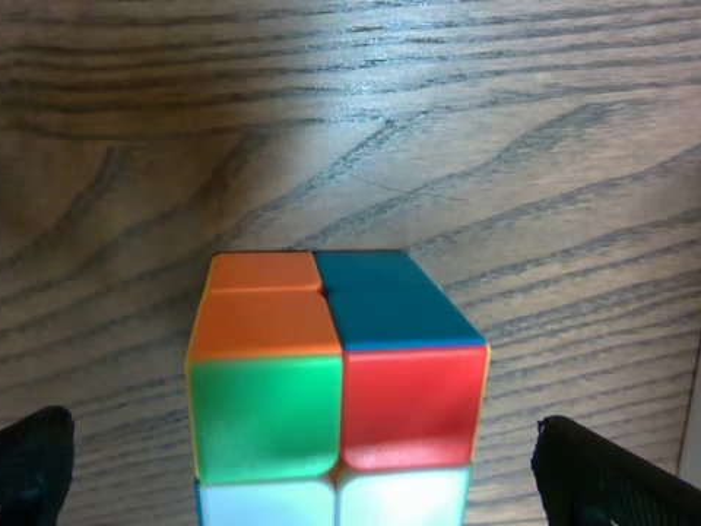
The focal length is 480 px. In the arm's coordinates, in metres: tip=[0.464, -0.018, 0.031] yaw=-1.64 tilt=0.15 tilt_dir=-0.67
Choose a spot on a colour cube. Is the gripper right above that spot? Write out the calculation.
Colour cube: pixel (336, 363)
Spot straight below the gripper: (303, 432)
Offset right in the image: about 0.004 m
Offset up in the image: about 0.022 m
Image right, in the arm's axes = (cos(yaw), sin(yaw)) = (cos(-1.64), sin(-1.64)) = (-0.069, -0.998)
Image up, in the arm's axes = (-sin(yaw), cos(yaw)) = (0.998, -0.069)
Move = offset right * image right + offset up * image up = 0.004 * (-0.069, -0.998) + 0.022 * (0.998, -0.069) = (0.022, -0.006) m
New position = tip + move = (0.464, -0.018) + (0.022, -0.006) = (0.486, -0.024) m
Length of the move = sqrt(0.022^2 + (-0.006)^2) = 0.023 m
Lined up (within 0.02 m)? 0.023 >= 0.02, so no
